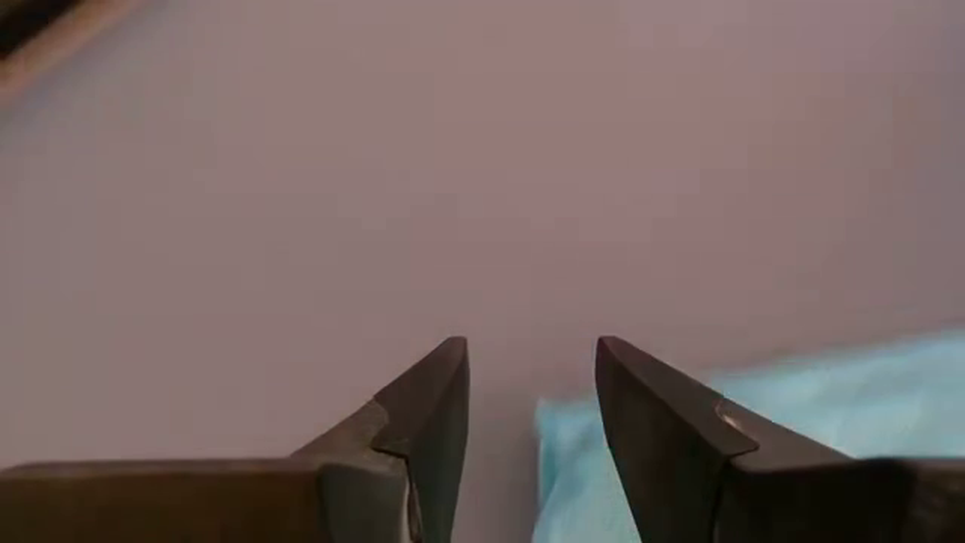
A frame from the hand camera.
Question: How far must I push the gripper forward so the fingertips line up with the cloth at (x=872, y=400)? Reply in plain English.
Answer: Only counting the approach direction, the cloth is forward of the fingertip plane by 50 mm.

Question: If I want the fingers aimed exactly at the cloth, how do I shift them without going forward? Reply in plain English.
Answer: Before approaching the cloth, the arm must first move 126 mm to the right and 44 mm down.

